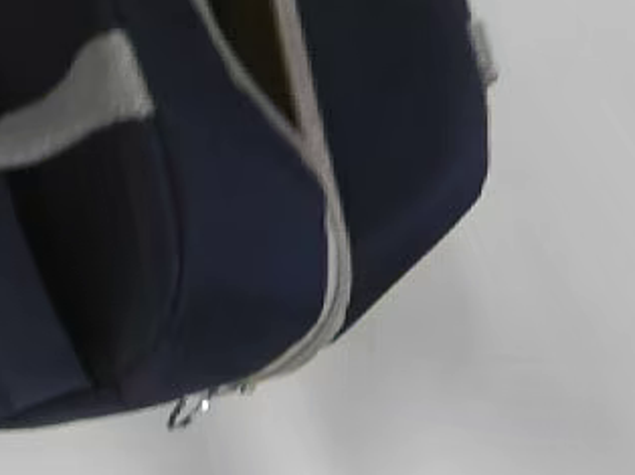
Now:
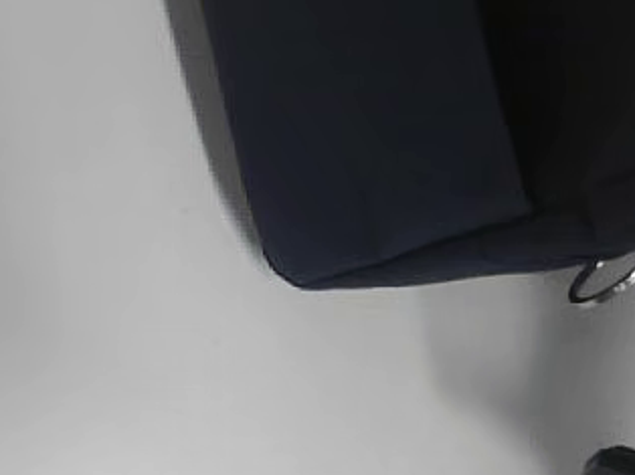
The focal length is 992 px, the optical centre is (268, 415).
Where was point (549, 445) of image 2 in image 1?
out of view
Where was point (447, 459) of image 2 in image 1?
out of view
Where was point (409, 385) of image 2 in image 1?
out of view
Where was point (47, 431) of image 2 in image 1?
out of view
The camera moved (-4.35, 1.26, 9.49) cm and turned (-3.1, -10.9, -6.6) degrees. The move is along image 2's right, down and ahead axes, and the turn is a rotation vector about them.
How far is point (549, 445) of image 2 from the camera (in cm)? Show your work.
In image 1: out of view, so can't triangulate
Estimated depth ≈ 31.5 cm
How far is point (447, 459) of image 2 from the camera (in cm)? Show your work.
In image 1: out of view, so can't triangulate
Estimated depth ≈ 30.4 cm
